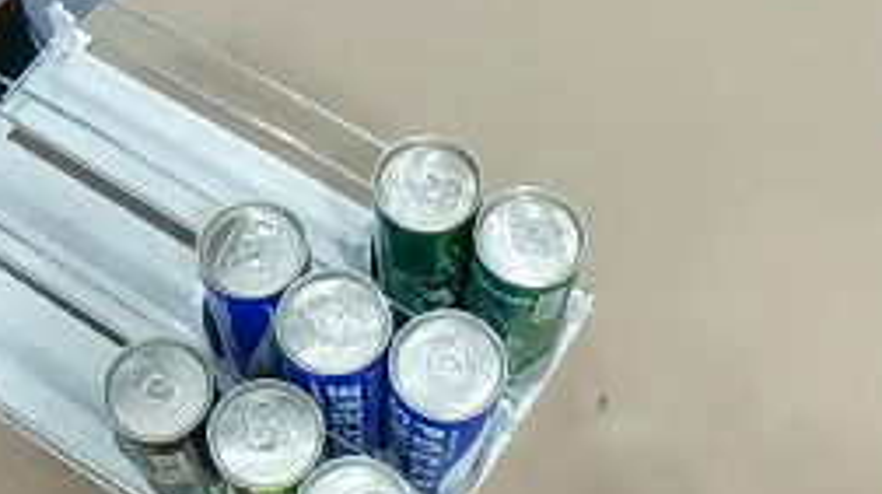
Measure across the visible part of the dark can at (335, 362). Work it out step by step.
Actual span: about 4.3 cm
Edge pixels: (285, 362), (383, 362)
Apparent span = 383 - 285 = 98 px
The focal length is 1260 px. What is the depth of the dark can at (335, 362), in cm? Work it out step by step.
Depth = focal length * actual span / apparent span = 1260 * 4.3 / 98 = 55.3 cm
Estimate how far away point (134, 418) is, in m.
0.556
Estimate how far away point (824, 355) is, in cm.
70.2
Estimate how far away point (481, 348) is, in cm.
54.9
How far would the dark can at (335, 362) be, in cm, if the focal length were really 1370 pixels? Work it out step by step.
Depth = focal length * actual span / apparent span = 1370 * 4.3 / 98 = 60.1 cm
